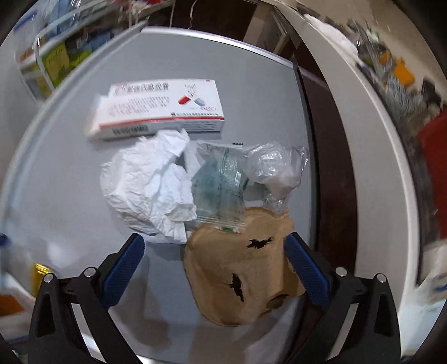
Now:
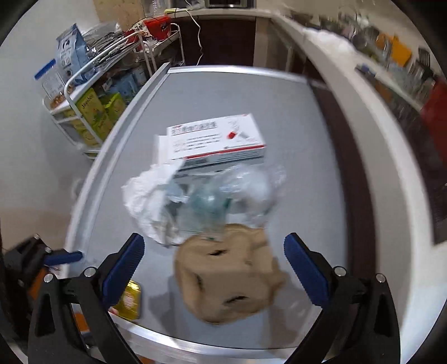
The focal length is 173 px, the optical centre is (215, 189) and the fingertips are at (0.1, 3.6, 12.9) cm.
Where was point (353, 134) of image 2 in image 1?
[344, 131]
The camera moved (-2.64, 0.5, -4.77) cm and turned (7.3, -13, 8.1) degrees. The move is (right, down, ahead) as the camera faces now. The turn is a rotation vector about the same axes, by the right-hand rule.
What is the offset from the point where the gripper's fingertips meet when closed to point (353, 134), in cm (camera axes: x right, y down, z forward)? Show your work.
Same point in image 1: (344, 131)
Lens distortion: too large to triangulate
Depth by eye ≈ 15.2 cm
Right of the camera ≈ 16.9 cm
Down from the camera ≈ -6.7 cm
Offset = (right, down, depth) - fingertips = (16.9, -6.7, 15.2) - (0.1, 3.6, 12.9) = (16.8, -10.3, 2.3) cm
If I closed now, would that point be between the fingertips? no
